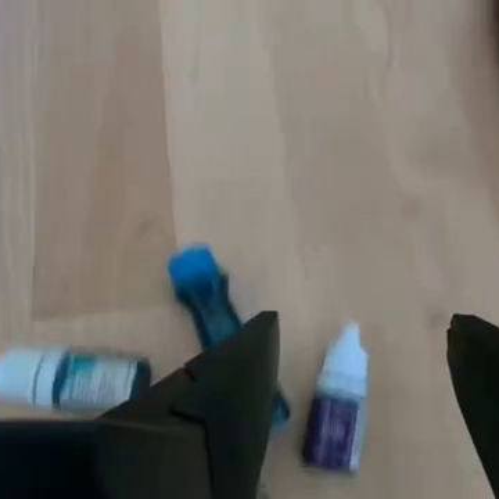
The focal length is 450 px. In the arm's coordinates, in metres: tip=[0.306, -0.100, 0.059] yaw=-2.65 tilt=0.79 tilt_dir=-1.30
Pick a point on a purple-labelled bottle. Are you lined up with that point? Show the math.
Purple-labelled bottle: at (334, 381)
Where the gripper would land if lowered straight down: (322, 360)
Error right in the picture ≈ 0.003 m
Error up in the picture ≈ -0.007 m
Picture right, in the arm's axes = (cos(yaw), sin(yaw)) = (cos(-2.65), sin(-2.65)) = (-0.882, -0.472)
Picture up, in the arm's axes = (-sin(yaw), cos(yaw)) = (0.472, -0.882)
Move = error right × picture right + error up × picture up = 0.003 × (-0.882, -0.472) + (-0.007) × (0.472, -0.882) = (-0.006, 0.005) m
New position = tip + move = (0.306, -0.100) + (-0.006, 0.005) = (0.300, -0.095) m
Length of the move = √((-0.006)² + 0.005²) = 0.008 m
Lined up (within 0.02 m)? 0.008 < 0.02, so yes
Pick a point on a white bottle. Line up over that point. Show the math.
White bottle: at (60, 374)
Where the gripper would land if lowered straight down: (322, 360)
Error right in the picture ≈ -0.076 m
Error up in the picture ≈ -0.009 m
Picture right, in the arm's axes = (cos(yaw), sin(yaw)) = (cos(-2.65), sin(-2.65)) = (-0.882, -0.472)
Picture up, in the arm's axes = (-sin(yaw), cos(yaw)) = (0.472, -0.882)
Move = error right × picture right + error up × picture up = -0.076 × (-0.882, -0.472) + (-0.009) × (0.472, -0.882) = (0.063, 0.044) m
New position = tip + move = (0.306, -0.100) + (0.063, 0.044) = (0.369, -0.056) m
Length of the move = √(0.063² + 0.044²) = 0.077 m
Lined up to begin with (within 0.02 m)? 0.077 ≥ 0.02, so no
